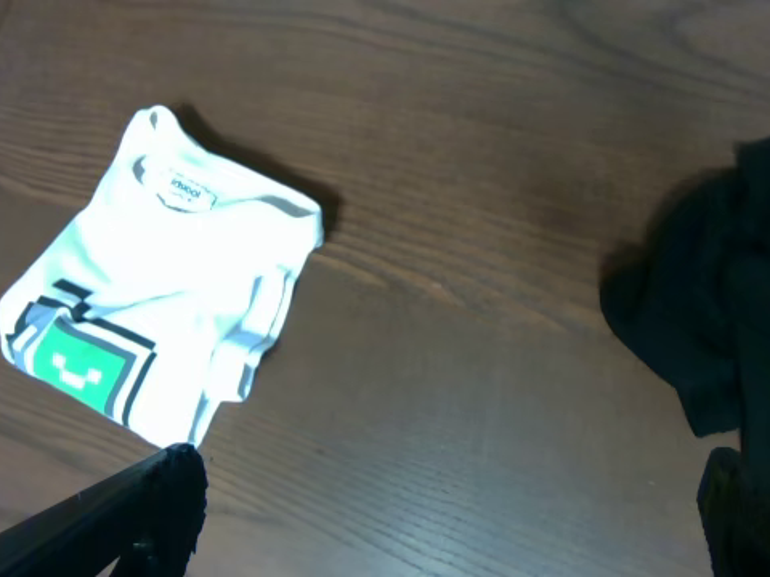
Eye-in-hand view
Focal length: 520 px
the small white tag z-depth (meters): 0.375
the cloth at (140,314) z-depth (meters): 0.366
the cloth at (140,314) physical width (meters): 0.179
